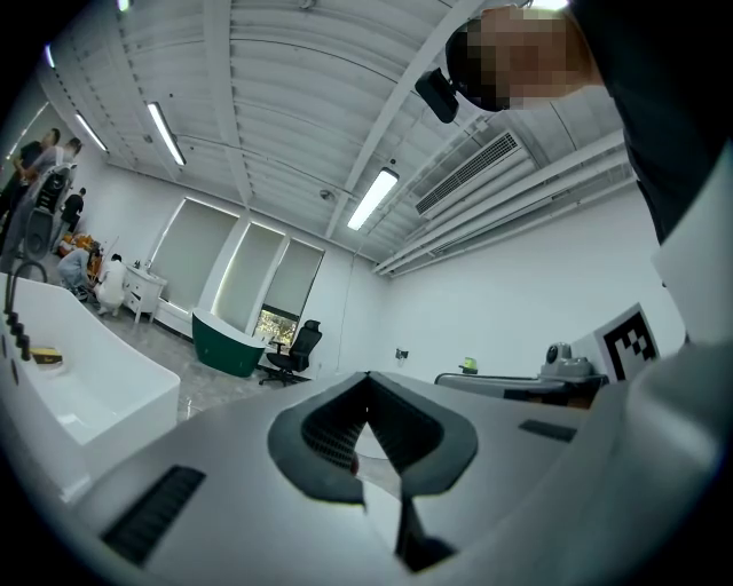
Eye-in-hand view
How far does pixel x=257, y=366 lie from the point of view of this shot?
Depth: 244.1 centimetres.
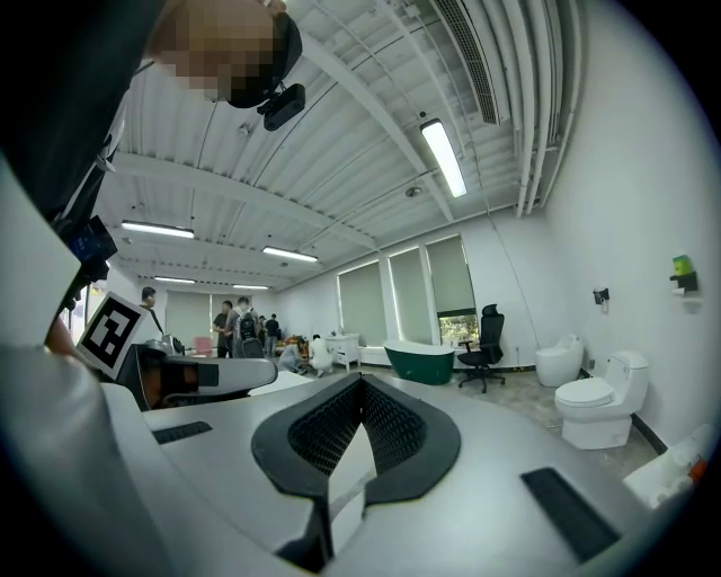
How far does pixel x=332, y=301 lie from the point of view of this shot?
Depth: 469.1 centimetres.
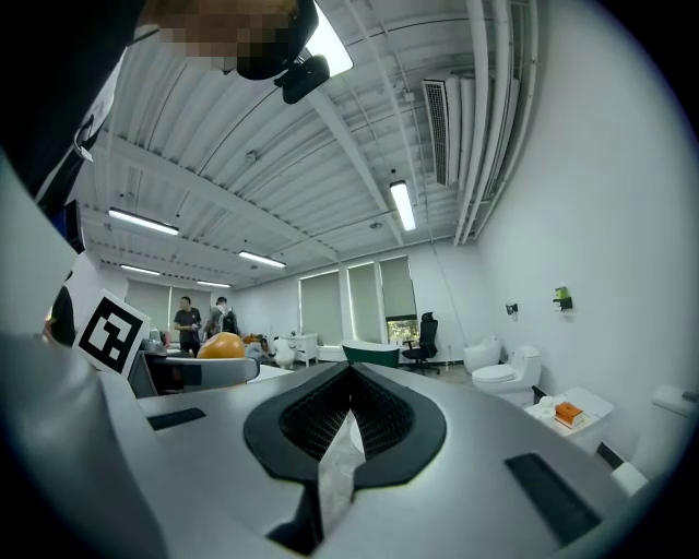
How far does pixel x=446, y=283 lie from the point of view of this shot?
Depth: 313.8 centimetres.
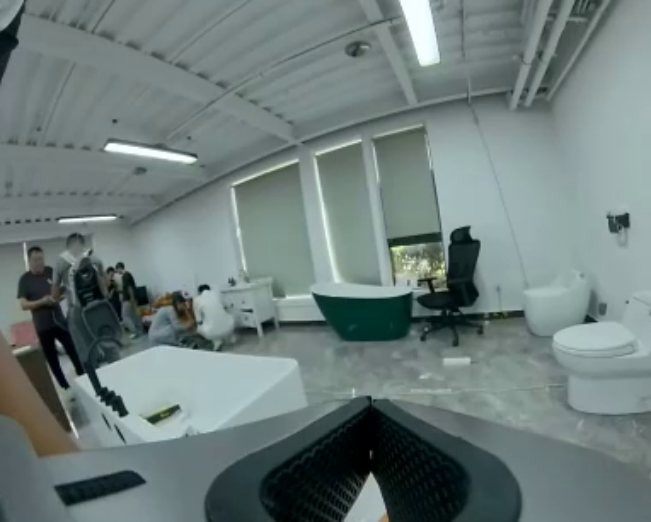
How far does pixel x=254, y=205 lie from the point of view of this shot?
Depth: 419.0 centimetres.
